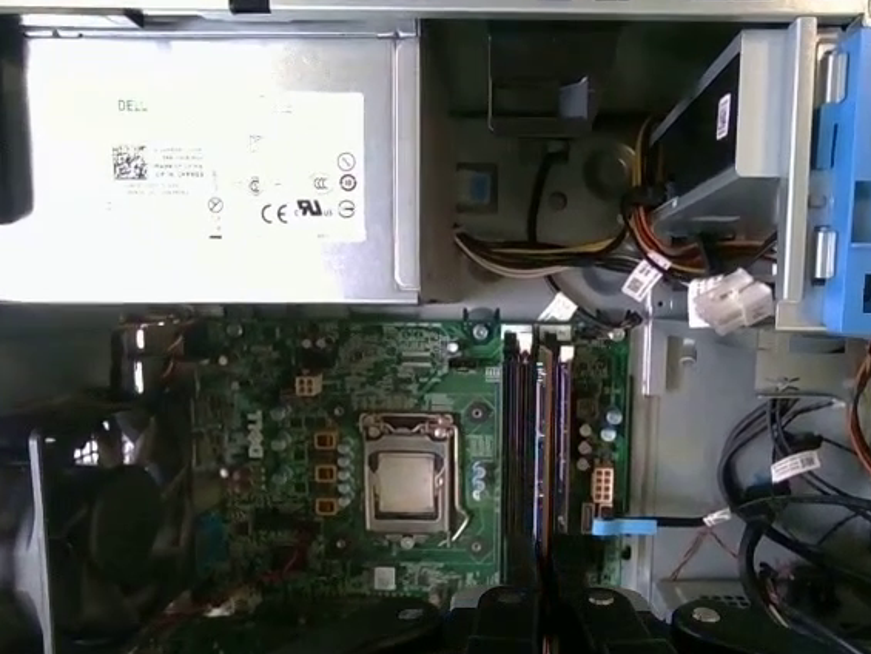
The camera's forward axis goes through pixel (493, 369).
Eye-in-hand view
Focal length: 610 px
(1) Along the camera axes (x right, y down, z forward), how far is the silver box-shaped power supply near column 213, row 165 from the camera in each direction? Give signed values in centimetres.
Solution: (-8.3, -6.0, 17.8)
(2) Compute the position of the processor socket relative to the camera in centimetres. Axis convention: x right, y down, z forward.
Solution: (-4.6, 4.2, 32.8)
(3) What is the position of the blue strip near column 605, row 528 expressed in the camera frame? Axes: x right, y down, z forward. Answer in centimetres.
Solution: (5.7, 8.2, 31.4)
